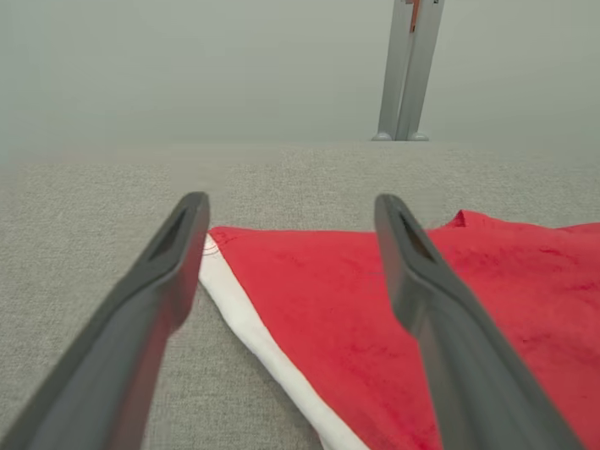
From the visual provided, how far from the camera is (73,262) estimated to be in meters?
0.28

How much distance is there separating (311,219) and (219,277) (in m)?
0.10

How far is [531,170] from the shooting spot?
1.305 ft

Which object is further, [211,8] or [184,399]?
[211,8]

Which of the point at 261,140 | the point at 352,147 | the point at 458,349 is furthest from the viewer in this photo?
the point at 261,140

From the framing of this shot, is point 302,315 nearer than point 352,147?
Yes

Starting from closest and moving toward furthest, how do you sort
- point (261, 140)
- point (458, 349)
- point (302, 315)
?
point (458, 349), point (302, 315), point (261, 140)

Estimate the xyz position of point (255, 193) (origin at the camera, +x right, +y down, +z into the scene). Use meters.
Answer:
(-0.038, -0.028, 0.351)

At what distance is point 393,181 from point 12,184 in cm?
35.5

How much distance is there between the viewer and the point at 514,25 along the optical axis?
65.4cm

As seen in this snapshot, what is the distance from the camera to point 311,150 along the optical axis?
421mm

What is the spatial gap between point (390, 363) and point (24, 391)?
18.7cm

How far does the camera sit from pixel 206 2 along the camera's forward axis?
0.61 meters

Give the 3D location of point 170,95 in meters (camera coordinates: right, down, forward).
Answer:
(-0.228, -0.230, 0.699)

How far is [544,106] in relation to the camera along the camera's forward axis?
2.440ft

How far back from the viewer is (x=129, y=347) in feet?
0.22

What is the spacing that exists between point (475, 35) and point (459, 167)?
0.39 meters

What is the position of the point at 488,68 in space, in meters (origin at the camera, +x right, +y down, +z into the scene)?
(0.323, -0.269, 0.697)

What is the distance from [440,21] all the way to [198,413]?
668 mm

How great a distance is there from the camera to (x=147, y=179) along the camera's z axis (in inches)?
14.64

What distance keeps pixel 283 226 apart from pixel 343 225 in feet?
0.15

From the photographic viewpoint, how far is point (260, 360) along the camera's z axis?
8.93 inches

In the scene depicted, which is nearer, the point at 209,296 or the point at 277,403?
the point at 277,403
